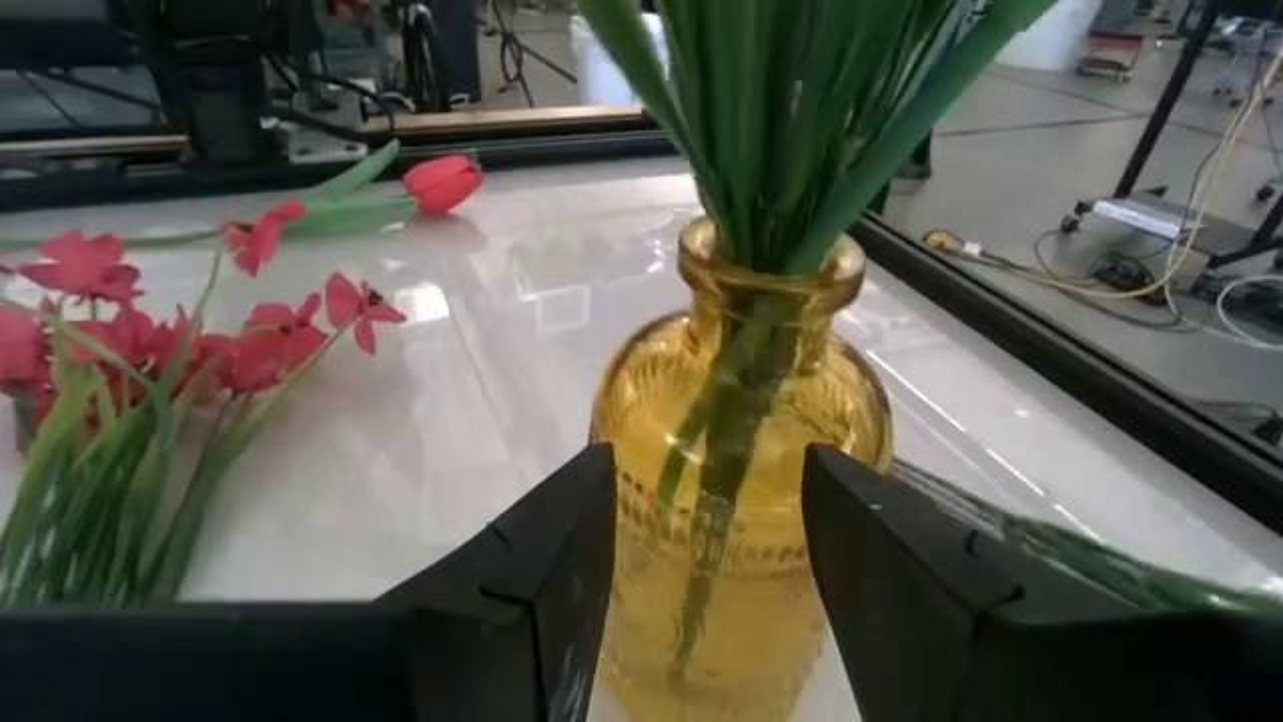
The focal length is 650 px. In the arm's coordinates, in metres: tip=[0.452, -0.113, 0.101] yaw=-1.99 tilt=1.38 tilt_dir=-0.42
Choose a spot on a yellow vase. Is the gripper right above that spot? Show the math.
Yellow vase: at (736, 504)
Where the gripper would land: (702, 546)
Offset right in the image ≈ 0.006 m
Offset up in the image ≈ 0.004 m
Image right, in the arm's axes = (cos(yaw), sin(yaw)) = (cos(-1.99), sin(-1.99)) = (-0.407, -0.913)
Image up, in the arm's axes = (-sin(yaw), cos(yaw)) = (0.913, -0.407)
Move = offset right × image right + offset up × image up = 0.006 × (-0.407, -0.913) + 0.004 × (0.913, -0.407) = (0.001, -0.007) m
Target = tip + move = (0.452, -0.113) + (0.001, -0.007) = (0.453, -0.120) m
Distance to move = √(0.001² + (-0.007)²) = 0.007 m
Lined up (within 0.02 m)? 0.007 < 0.02, so yes
